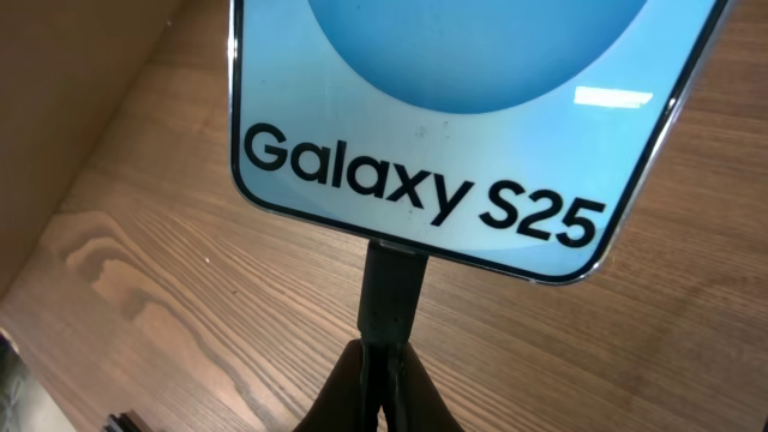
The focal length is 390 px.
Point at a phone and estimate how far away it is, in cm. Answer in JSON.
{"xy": [451, 124], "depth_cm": 6.0}
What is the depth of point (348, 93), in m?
0.062
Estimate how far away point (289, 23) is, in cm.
6.0
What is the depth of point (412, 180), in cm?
6.4
